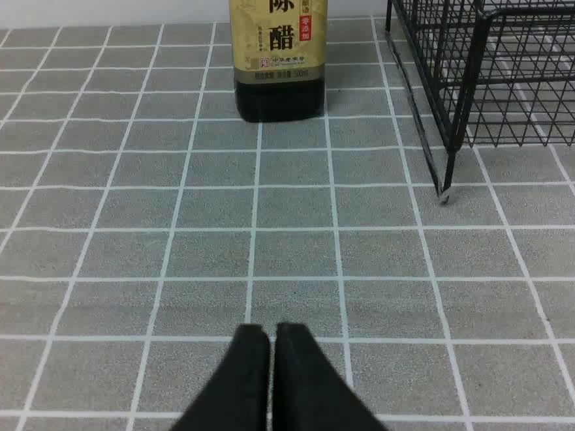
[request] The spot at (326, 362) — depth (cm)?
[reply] Close to 9.8 cm.
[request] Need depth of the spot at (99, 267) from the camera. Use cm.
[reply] The depth is 31.9 cm.
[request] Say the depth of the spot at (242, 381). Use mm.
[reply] It's 90 mm away.
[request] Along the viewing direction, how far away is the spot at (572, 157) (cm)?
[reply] Looks like 39.1 cm.
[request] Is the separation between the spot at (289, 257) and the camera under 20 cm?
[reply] No
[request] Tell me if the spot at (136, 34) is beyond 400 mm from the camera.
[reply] Yes
